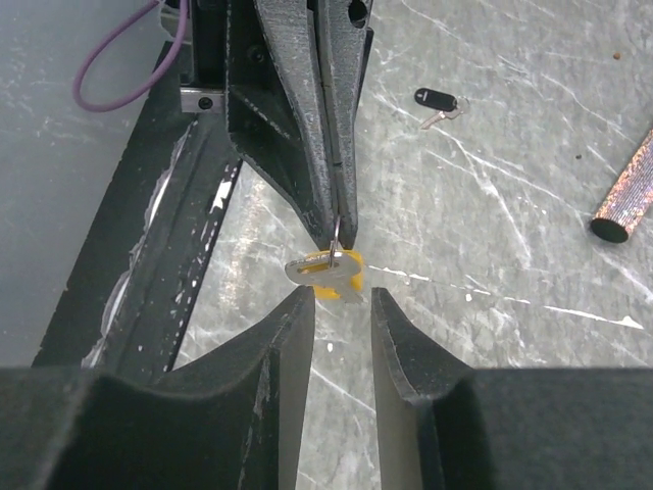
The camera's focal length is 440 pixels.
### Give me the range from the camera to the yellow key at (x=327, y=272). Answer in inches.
~6.1 in

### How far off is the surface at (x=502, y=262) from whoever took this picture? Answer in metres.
~0.437 m

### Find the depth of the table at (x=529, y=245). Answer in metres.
~0.443 m

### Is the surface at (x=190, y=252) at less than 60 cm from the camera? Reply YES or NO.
YES

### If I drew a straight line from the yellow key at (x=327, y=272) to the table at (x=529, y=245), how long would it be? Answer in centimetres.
~35.5 cm

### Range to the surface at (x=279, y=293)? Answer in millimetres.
~431 mm

